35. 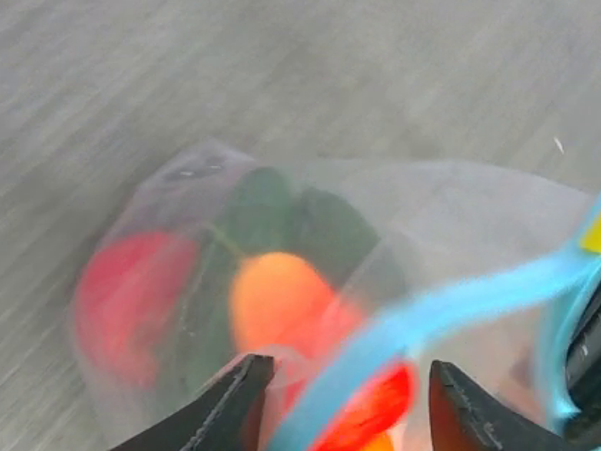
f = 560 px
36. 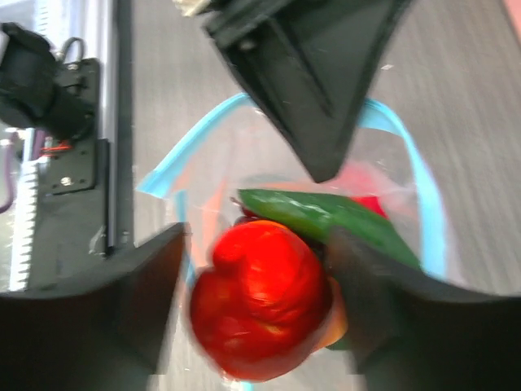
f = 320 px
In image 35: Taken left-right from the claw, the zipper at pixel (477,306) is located 3.2 cm to the right.
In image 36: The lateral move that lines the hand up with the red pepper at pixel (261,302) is 0.3 cm to the right.
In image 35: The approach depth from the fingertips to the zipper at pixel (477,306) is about 0.9 cm.
